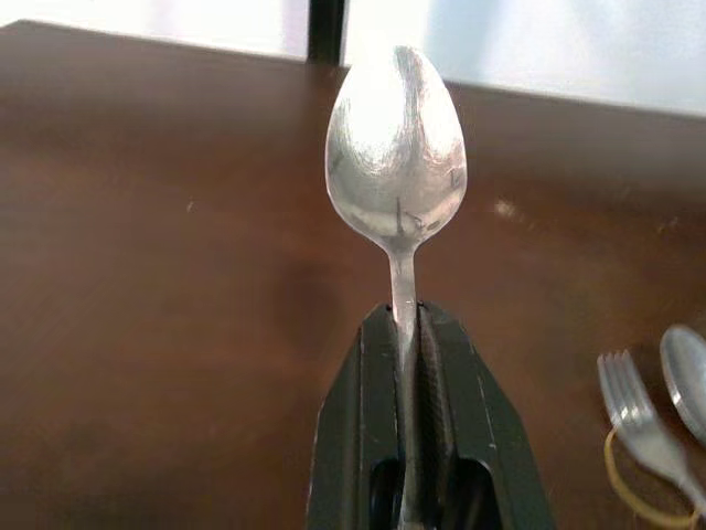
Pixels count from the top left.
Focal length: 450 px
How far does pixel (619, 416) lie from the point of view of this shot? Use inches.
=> approx. 8.0 inches
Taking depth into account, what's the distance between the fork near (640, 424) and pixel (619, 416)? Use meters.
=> approx. 0.009 meters
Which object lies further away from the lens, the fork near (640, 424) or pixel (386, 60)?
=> the fork near (640, 424)
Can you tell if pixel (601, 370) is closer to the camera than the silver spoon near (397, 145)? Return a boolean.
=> false
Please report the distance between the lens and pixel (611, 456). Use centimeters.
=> approx. 19.0 centimeters
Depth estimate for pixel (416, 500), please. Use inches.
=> approx. 3.1 inches
